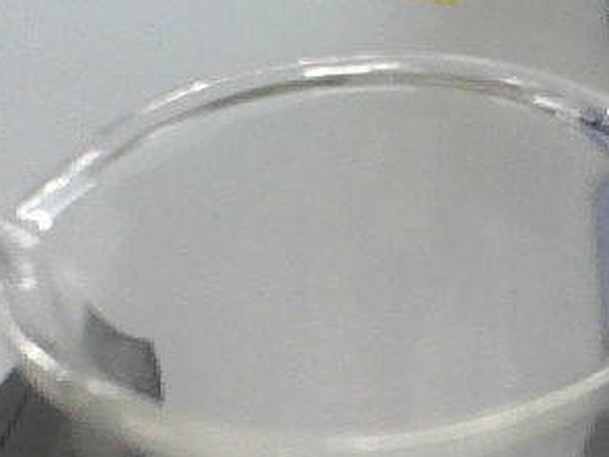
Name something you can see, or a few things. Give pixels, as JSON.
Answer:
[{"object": "beaker", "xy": [367, 361]}]

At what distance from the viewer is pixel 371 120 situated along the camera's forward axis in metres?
0.13

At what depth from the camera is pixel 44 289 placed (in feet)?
0.34

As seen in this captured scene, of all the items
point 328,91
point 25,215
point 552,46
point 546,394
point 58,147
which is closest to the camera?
point 546,394

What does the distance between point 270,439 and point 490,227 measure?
0.05 m

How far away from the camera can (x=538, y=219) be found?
11.9cm

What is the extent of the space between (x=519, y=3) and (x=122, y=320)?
3.00m

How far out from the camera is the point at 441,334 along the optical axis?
4.71 inches

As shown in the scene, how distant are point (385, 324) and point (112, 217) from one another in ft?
0.11

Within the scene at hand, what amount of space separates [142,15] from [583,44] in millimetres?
1198

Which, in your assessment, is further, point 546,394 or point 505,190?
point 505,190

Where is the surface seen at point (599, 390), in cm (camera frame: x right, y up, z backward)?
(2.5, -1.4, -8.7)

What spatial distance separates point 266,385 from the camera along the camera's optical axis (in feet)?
0.38

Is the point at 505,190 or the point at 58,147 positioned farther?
the point at 58,147

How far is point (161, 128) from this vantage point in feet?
0.40

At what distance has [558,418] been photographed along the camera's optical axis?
0.285 ft

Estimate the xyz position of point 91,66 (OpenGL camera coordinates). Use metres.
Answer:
(-0.488, 0.373, -2.362)

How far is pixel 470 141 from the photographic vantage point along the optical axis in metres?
0.13
